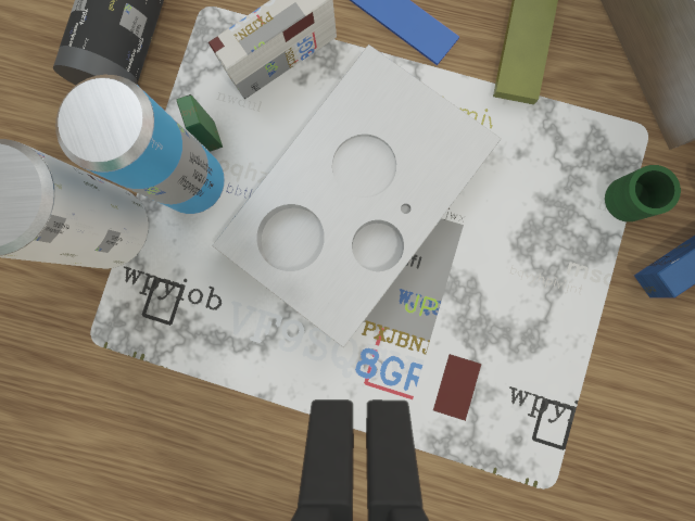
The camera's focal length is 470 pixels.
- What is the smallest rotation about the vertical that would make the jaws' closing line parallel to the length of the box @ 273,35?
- 35 degrees.
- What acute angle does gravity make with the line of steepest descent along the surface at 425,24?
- 90 degrees.
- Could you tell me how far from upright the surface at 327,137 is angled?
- 90 degrees.
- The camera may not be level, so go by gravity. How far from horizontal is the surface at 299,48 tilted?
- 90 degrees.
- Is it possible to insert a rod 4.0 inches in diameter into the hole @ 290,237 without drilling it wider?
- No.
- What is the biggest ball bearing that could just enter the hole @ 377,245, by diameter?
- 1.5 inches.
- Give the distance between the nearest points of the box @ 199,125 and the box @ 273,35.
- 1.2 inches.
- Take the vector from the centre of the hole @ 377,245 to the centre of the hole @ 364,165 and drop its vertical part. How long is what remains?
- 2.4 inches.
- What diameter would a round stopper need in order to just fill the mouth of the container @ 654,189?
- 1.1 inches.
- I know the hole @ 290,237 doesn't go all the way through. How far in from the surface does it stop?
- 0.6 inches.
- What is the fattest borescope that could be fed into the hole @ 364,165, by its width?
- 1.9 inches.
